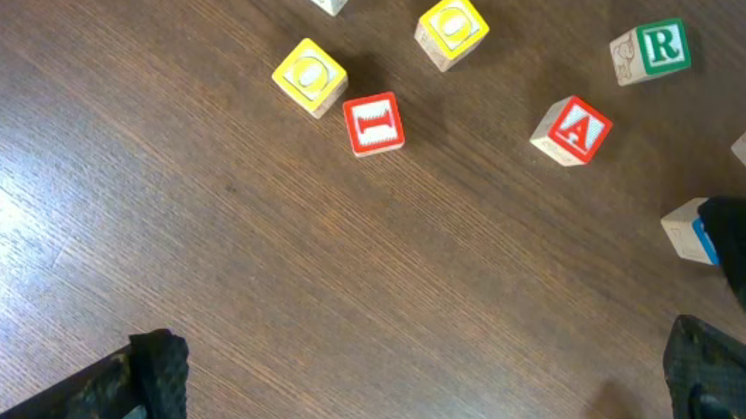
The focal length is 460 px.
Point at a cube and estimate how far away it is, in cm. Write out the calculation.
Pixel: (450, 33)
Opposite edges: (433, 9), (468, 53)
Size in the image = sqrt((468 - 433)^2 + (53 - 9)^2) = 56 px
Physical size: about 3.2 cm
Depth = focal length * physical size / size in the image = 460 * 3.2 / 56 = 26.3 cm
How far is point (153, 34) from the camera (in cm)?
27.6
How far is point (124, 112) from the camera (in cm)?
27.5
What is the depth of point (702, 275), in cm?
30.6
